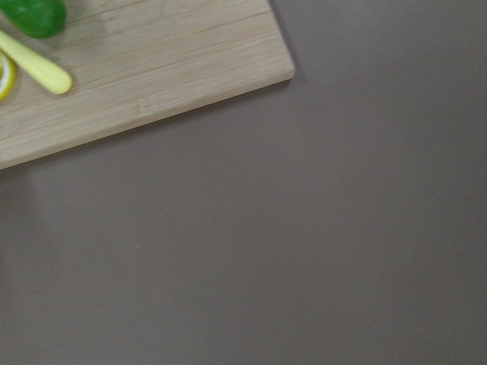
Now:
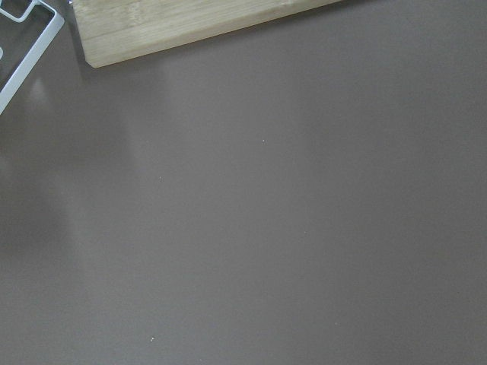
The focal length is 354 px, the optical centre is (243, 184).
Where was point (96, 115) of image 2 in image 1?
out of view
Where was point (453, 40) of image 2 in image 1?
[313, 139]
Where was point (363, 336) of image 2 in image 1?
out of view
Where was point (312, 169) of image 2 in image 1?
[181, 273]
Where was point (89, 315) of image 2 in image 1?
out of view
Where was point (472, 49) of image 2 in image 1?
[331, 147]
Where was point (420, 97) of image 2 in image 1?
[283, 196]
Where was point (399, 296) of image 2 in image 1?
out of view
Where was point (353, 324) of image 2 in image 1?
out of view
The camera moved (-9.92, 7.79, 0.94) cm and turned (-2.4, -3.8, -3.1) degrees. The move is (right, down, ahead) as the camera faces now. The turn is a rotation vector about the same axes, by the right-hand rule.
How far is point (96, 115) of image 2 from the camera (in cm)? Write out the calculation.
In image 1: out of view, so can't triangulate
Depth ≈ 32.1 cm
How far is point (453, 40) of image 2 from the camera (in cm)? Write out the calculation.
In image 1: (313, 139)
Lens distortion: small
With the camera's turn undone = (313, 139) rotated by (2.4, 3.8, 3.1) degrees = (341, 128)
Parallax in x = 341 - 453 = -112 px
Pixels from centre = 341 - 243 = 98 px
Depth = (focal length · move right - pixels from centre · move ahead) / parallax = (354 · (-9.92) - 98 · 0.94) / (-112) = (-3511.68 - 92.12) / (-112) = -3603.8 / (-112) = 32.2 cm
